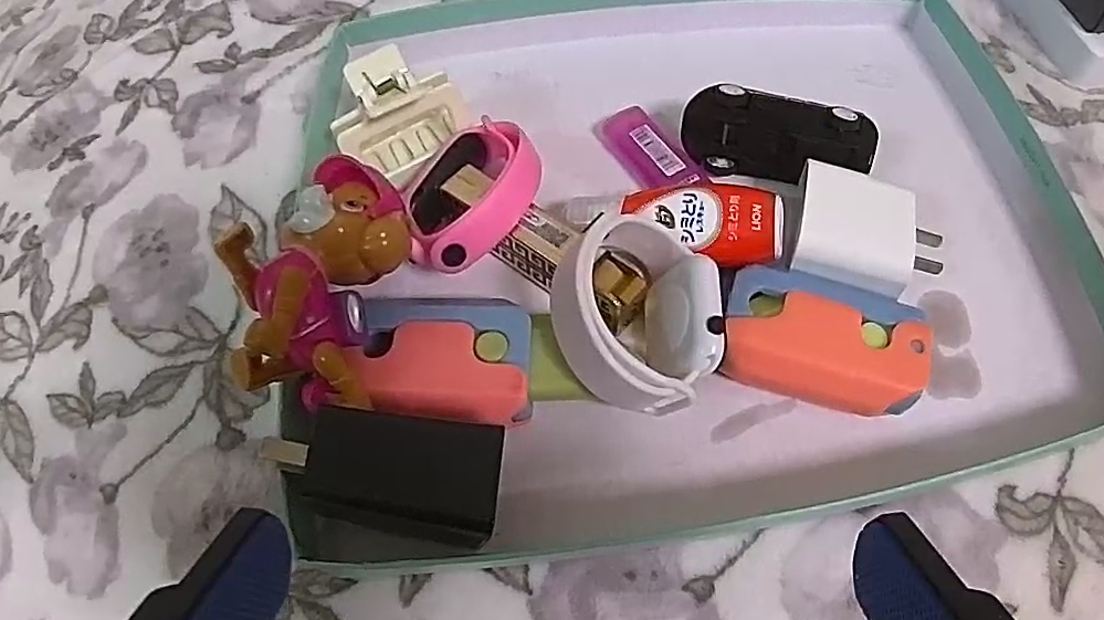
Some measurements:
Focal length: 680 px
### Ignore everything else; how wide is the pink watch, in mm? Roughly is fine.
I'd estimate 57 millimeters.

### The pink watch and the black toy car: which is further from the camera?
That would be the black toy car.

